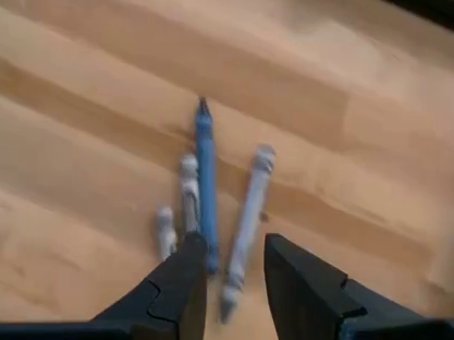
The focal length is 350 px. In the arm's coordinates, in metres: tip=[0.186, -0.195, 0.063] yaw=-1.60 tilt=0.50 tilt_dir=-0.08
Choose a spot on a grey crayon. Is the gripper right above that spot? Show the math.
Grey crayon: pixel (246, 214)
Going straight down, the gripper lands at: (222, 242)
Offset right in the picture ≈ 0.013 m
Offset up in the picture ≈ 0.014 m
Picture right, in the arm's axes = (cos(yaw), sin(yaw)) = (cos(-1.60), sin(-1.60)) = (-0.029, -1.000)
Picture up, in the arm's axes = (-sin(yaw), cos(yaw)) = (1.000, -0.029)
Move = offset right * picture right + offset up * picture up = 0.013 * (-0.029, -1.000) + 0.014 * (1.000, -0.029) = (0.014, -0.013) m
New position = tip + move = (0.186, -0.195) + (0.014, -0.013) = (0.200, -0.208) m
Length of the move = sqrt(0.014^2 + (-0.013)^2) = 0.019 m
Lined up (within 0.02 m)? 0.019 < 0.02, so yes
